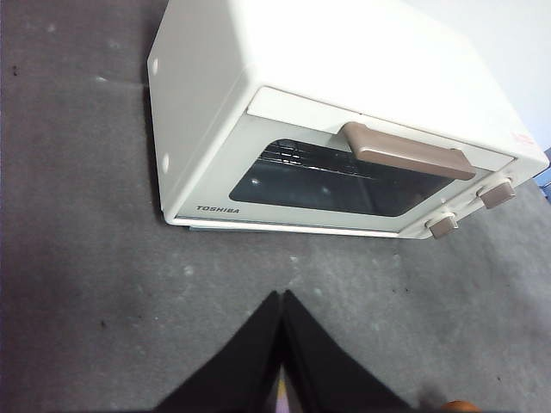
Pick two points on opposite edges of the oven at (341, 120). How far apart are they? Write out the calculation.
Physical size ≈ 38.5 cm
Edge pixels: (152, 120), (520, 120)
Apparent size = 520 - 152 = 368 px
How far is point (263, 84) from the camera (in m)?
0.229
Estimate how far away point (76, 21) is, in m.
0.463
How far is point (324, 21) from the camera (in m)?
0.303
